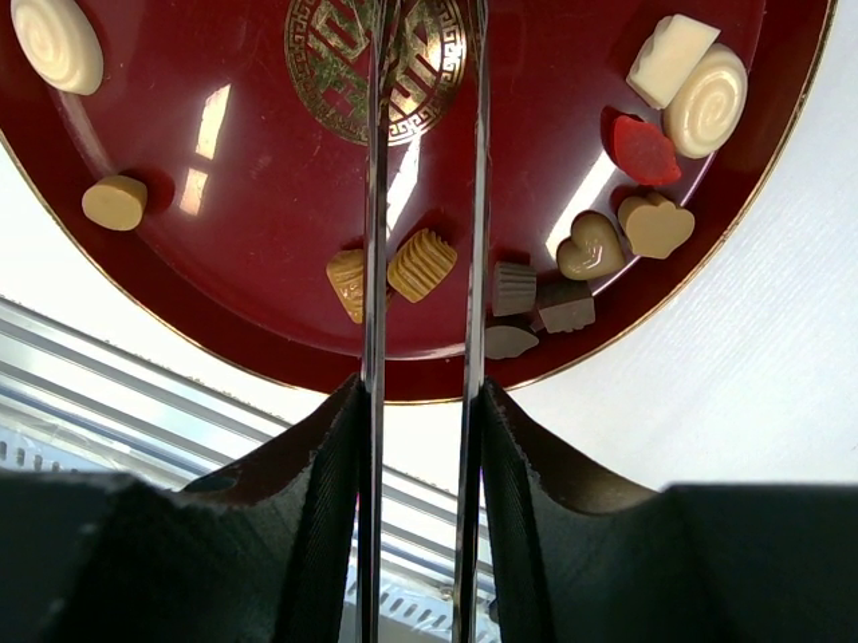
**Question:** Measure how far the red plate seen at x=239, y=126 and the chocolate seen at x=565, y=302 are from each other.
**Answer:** about 15.5 centimetres

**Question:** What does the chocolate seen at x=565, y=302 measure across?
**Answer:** about 2.2 centimetres

